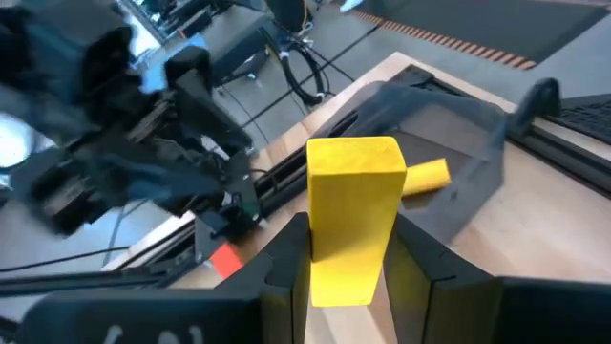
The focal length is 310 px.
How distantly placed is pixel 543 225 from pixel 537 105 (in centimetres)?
13.1

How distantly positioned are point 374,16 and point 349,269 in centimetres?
296.8

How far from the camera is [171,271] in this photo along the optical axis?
19.27 inches

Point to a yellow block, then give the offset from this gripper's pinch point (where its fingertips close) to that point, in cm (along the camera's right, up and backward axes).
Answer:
(353, 215), offset (0.2, 0.7, 2.1)

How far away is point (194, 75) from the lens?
0.842 ft

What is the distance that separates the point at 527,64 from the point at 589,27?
0.947 feet

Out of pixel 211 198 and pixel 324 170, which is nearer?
pixel 324 170

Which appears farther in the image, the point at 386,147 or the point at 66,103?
the point at 66,103

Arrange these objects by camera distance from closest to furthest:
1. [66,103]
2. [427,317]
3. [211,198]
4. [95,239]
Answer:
1. [427,317]
2. [66,103]
3. [211,198]
4. [95,239]

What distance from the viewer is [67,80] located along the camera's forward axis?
0.643ft

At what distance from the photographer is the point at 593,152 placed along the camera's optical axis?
0.893 feet

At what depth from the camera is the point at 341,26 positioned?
292.2 cm

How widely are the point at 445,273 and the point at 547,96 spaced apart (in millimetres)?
357

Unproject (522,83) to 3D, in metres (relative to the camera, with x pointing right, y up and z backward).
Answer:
(0.976, 0.414, -1.402)

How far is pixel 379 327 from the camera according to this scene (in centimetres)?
29.1

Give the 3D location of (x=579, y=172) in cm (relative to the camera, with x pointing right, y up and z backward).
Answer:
(24.2, 0.2, -27.4)

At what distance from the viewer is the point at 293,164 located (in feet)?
1.669

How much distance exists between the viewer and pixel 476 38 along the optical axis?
176.6 centimetres
